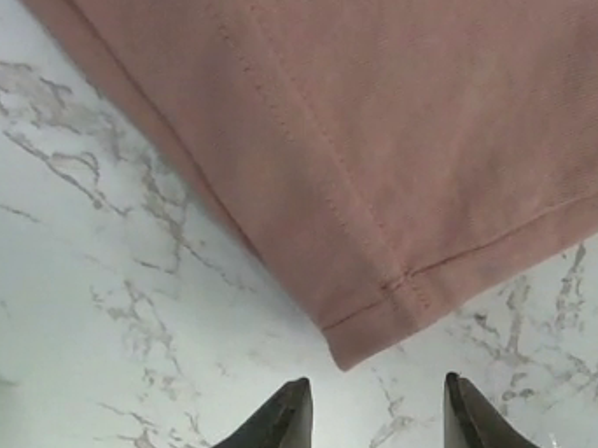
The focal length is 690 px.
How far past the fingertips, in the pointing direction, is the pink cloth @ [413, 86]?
1.5 in
